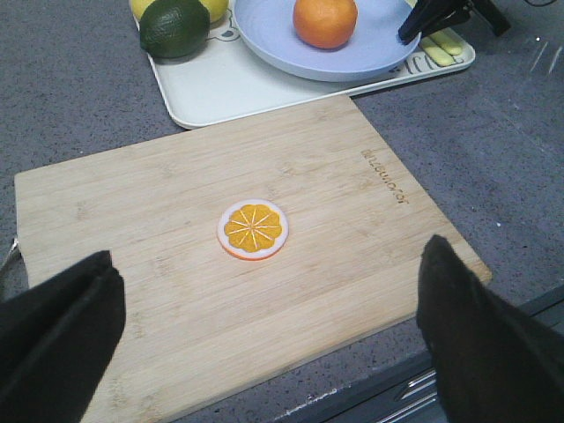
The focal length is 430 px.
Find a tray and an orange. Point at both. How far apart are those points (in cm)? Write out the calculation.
Tray: pixel (226, 84), depth ≈ 49.1 cm
Orange: pixel (323, 22), depth ≈ 48.1 cm
Difference in the image plane ≈ 12.8 cm
Depth difference = 49.1 - 48.1 = 1.0 cm
Distance = √(difference in the image plane² + depth difference²) = √(12.8² + 1.0²) = 12.8 cm
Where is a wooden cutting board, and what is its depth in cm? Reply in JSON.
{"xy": [218, 322], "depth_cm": 30.2}
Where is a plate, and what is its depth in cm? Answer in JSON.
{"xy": [374, 48], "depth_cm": 54.2}
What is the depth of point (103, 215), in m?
0.353
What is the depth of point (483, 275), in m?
0.336
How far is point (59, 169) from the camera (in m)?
0.381
